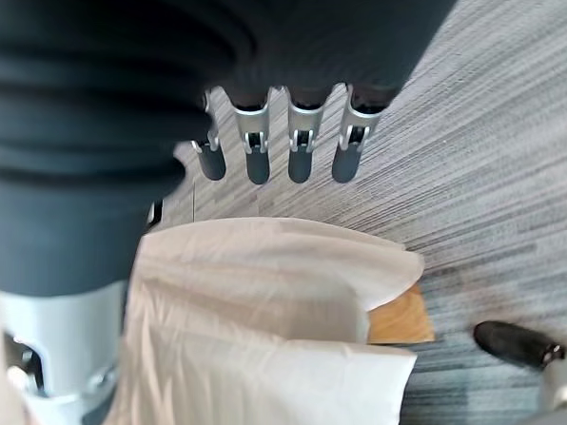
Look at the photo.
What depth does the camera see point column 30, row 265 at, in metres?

0.056 m.

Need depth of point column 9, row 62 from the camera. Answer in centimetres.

4.2 cm.

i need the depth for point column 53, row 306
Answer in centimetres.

6.2 cm.

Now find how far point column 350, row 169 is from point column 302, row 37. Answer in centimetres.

11.5 cm.

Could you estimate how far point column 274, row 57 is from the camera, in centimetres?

7.1 cm.

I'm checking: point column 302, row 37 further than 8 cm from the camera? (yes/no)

No.

